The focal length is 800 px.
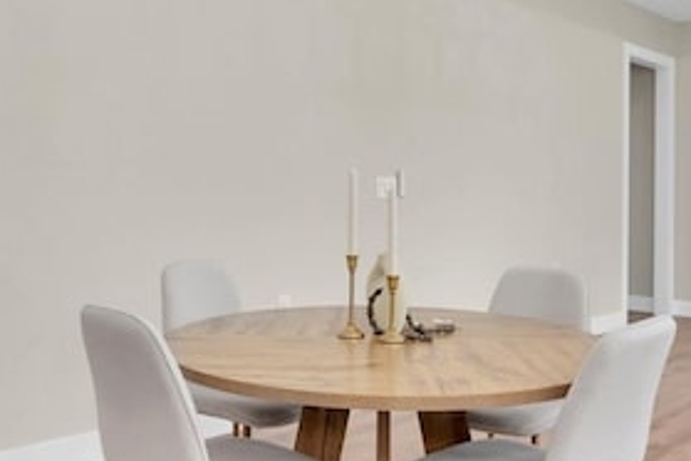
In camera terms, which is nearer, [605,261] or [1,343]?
[1,343]

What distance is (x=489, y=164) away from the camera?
504 cm

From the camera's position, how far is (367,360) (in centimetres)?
186

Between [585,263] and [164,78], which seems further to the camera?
[585,263]

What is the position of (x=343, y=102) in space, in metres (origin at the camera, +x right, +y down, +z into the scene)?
(-0.02, -0.64, 4.02)

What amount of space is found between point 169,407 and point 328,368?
43cm

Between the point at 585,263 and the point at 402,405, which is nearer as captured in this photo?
the point at 402,405

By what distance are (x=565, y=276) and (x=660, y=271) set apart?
15.6 feet

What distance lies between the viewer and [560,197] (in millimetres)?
5684

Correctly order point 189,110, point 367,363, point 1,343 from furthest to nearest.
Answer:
point 189,110 > point 1,343 > point 367,363

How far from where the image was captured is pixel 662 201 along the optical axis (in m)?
7.08

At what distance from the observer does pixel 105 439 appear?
166 centimetres

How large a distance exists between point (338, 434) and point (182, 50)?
1866 millimetres

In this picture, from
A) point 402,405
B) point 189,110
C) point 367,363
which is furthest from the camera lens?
point 189,110

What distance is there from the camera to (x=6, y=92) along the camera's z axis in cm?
278

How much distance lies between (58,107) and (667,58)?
559 centimetres

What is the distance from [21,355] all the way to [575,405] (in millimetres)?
2117

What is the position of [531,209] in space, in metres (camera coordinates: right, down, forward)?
(1.23, -0.14, 5.41)

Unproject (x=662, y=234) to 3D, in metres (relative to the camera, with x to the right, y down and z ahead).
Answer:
(2.72, 0.03, 7.07)

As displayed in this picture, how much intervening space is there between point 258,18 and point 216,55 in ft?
1.02

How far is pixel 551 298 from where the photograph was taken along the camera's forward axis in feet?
8.99

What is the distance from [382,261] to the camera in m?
2.14

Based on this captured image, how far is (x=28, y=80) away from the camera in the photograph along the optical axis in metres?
2.84
